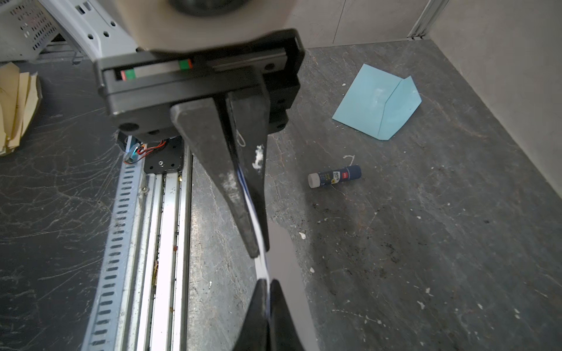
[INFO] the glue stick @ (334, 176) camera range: 36 centimetres
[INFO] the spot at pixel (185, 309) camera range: 29 centimetres
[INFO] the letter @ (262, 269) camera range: 10 centimetres
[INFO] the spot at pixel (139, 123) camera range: 9 centimetres
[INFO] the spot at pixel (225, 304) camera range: 29 centimetres
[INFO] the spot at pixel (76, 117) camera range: 44 centimetres
